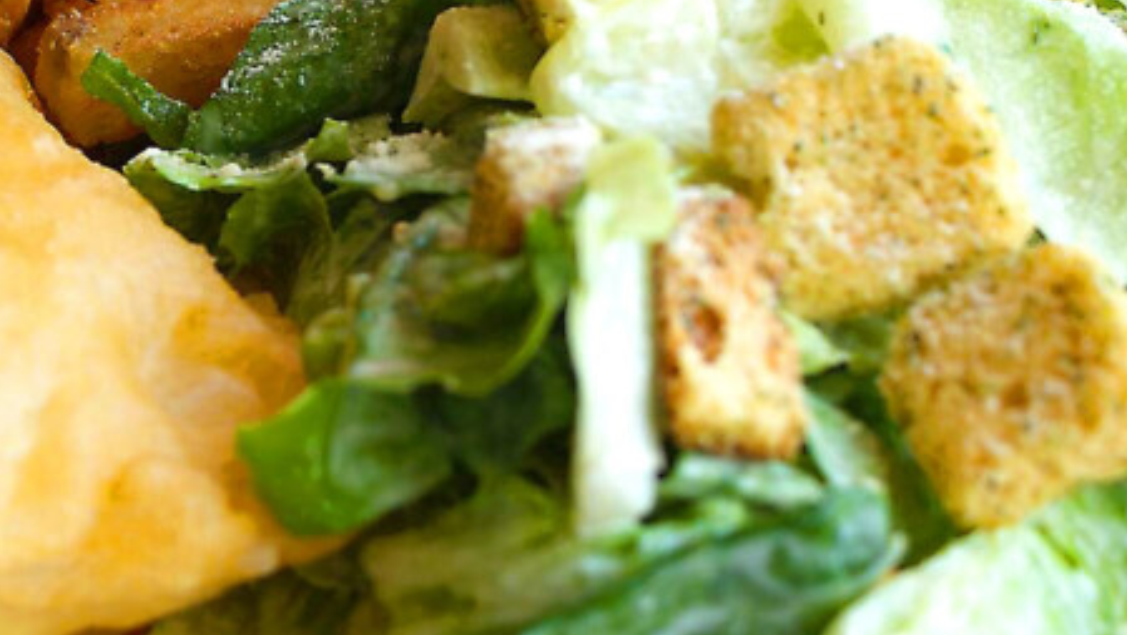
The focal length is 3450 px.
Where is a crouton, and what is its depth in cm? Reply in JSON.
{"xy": [872, 174], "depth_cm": 29.3}
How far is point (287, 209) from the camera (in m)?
0.321
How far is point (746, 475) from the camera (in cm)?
27.8
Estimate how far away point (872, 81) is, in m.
0.295
